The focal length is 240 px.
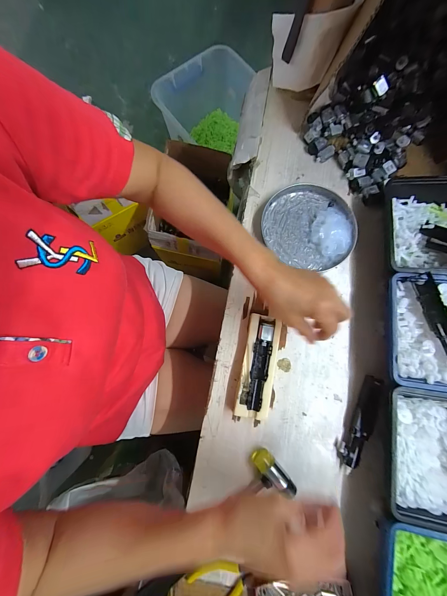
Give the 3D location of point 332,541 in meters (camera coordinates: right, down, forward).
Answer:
(0.094, 0.209, 0.204)

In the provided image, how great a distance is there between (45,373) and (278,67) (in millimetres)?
546

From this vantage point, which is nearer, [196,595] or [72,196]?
[72,196]

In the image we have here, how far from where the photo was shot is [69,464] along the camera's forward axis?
0.854 m

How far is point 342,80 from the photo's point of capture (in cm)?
42.1

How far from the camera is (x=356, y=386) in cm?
35.4

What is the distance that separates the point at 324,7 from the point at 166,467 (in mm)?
890

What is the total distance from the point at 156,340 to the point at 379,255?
39.4 centimetres

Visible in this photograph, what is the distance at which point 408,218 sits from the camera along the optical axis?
0.365m

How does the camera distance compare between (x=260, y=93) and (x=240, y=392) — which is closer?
(x=240, y=392)

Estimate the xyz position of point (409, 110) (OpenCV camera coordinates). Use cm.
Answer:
(28.5, -28.8, 36.5)

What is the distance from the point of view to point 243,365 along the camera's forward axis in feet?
1.072

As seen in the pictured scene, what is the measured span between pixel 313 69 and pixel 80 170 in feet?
1.348

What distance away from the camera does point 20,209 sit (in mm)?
161

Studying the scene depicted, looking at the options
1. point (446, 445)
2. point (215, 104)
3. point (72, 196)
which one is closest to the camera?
point (72, 196)

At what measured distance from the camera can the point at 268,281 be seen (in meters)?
0.256

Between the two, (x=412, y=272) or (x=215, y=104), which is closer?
(x=412, y=272)

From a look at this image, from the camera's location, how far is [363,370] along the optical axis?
1.176 feet

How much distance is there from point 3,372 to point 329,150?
508 millimetres

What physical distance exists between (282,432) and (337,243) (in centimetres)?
28.9

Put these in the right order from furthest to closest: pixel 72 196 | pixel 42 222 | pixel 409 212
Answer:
pixel 409 212
pixel 72 196
pixel 42 222

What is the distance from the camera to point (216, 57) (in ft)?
3.066

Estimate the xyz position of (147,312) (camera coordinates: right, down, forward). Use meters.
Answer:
(-0.126, 0.025, 0.393)
